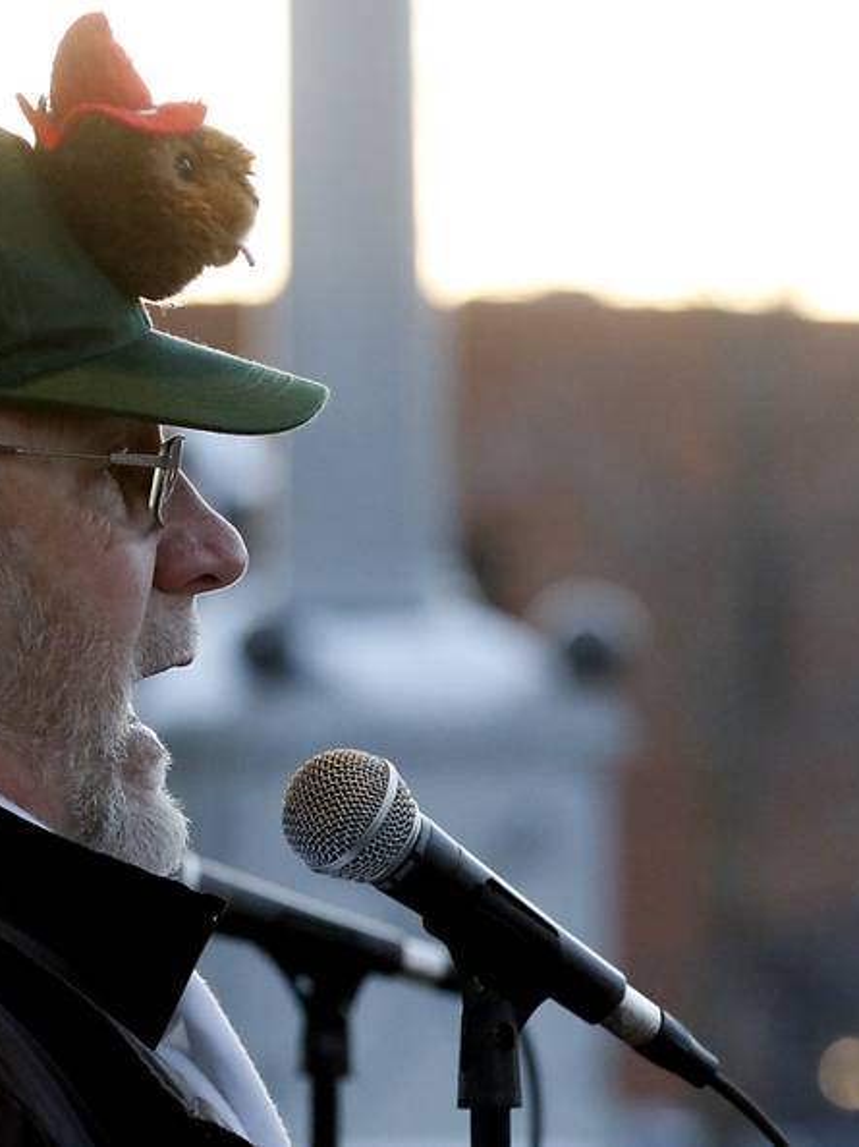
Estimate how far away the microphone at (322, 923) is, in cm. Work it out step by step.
Edge pixels: (188, 881), (453, 977)
Real size parallel to the image plane ≈ 9.8 cm
Size in the image = √((453 − 188)² + (977 − 881)²) = 282 px
Focal length ≈ 14120 px
Distance from the camera = focal length × real size ÷ size in the image = 14120 × 9.8 ÷ 282 = 490.7 cm
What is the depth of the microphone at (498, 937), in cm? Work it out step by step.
Edge pixels: (326, 751), (700, 1087)
Real size parallel to the image plane ≈ 16.5 cm
Size in the image = √((700 − 326)² + (1087 − 751)²) = 503 px
Distance from the camera = focal length × real size ÷ size in the image = 14120 × 16.5 ÷ 503 = 463.2 cm
